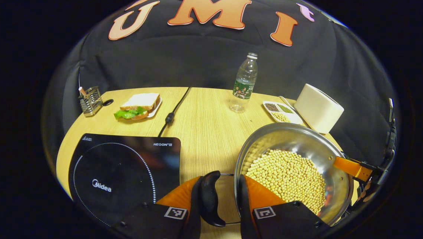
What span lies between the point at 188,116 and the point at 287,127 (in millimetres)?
281

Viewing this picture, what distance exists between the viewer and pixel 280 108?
1.478 ft

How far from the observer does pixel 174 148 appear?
0.651ft

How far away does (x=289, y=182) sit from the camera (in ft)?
0.57

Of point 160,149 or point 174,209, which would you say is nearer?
point 174,209

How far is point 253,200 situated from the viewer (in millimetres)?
77

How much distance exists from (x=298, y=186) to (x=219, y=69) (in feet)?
1.99

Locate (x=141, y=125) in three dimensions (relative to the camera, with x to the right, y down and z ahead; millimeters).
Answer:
(-203, 17, 304)

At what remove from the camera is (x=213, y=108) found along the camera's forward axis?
0.43 metres

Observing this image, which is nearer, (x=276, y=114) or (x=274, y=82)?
(x=276, y=114)

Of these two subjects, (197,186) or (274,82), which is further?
(274,82)

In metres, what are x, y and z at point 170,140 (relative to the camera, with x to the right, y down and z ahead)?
(-0.078, 0.044, 0.213)

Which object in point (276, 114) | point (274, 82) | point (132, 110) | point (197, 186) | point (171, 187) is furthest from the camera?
point (274, 82)

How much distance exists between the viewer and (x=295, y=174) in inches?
7.45

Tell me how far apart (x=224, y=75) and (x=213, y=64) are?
8.7 cm

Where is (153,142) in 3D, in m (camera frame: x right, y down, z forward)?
(-0.109, 0.047, 0.201)

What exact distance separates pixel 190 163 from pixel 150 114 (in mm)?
215

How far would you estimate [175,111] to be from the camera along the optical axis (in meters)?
0.38

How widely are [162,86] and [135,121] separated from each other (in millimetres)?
356

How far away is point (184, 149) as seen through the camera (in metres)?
0.26

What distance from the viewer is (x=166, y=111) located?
1.229ft

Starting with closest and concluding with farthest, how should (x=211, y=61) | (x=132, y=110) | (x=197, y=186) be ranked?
1. (x=197, y=186)
2. (x=132, y=110)
3. (x=211, y=61)

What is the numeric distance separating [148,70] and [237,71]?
47.2 cm
